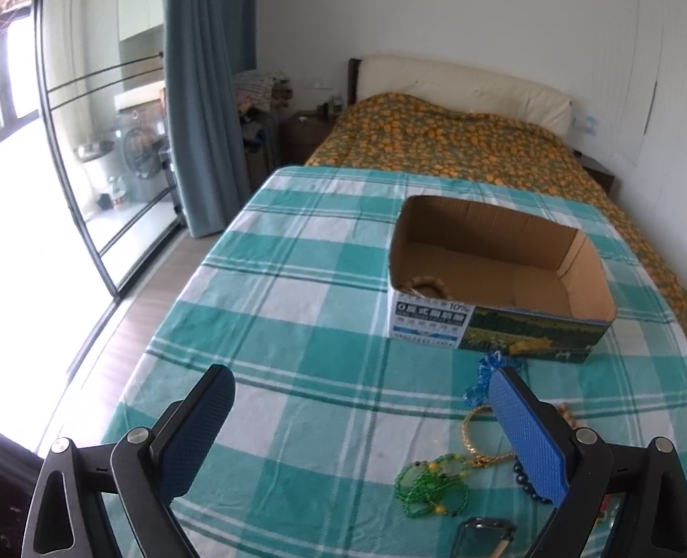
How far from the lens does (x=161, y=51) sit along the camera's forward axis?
128.0 cm

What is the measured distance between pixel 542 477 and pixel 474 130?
2179 millimetres

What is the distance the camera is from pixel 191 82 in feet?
4.215

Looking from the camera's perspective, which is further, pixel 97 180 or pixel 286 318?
pixel 97 180

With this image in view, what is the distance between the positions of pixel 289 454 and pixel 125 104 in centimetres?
274.3

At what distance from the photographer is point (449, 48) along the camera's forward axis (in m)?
1.791

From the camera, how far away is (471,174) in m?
1.449

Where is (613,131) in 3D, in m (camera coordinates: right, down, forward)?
(2.337, -1.302, 1.792)

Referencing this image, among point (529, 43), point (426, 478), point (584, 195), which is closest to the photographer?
point (426, 478)

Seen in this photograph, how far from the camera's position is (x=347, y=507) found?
0.747 ft

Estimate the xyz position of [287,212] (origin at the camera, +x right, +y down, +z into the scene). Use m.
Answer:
(-0.108, -0.126, 0.591)

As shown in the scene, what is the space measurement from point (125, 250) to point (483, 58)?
8.994 ft

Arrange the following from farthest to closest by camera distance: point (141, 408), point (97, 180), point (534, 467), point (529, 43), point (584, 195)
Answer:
1. point (97, 180)
2. point (529, 43)
3. point (584, 195)
4. point (141, 408)
5. point (534, 467)

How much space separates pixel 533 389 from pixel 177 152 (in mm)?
1819

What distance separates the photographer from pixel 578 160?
189.8 centimetres

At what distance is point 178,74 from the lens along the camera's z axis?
4.037ft

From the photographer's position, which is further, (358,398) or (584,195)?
(584,195)

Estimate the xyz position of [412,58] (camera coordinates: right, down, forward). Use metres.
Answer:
(0.477, -1.593, 1.850)

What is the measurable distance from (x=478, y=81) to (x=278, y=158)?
1.636 metres

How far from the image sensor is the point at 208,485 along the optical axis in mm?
235

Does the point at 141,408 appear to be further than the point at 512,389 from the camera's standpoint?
Yes

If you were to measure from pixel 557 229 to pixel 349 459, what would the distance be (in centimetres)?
43.3

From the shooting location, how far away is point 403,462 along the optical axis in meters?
0.260
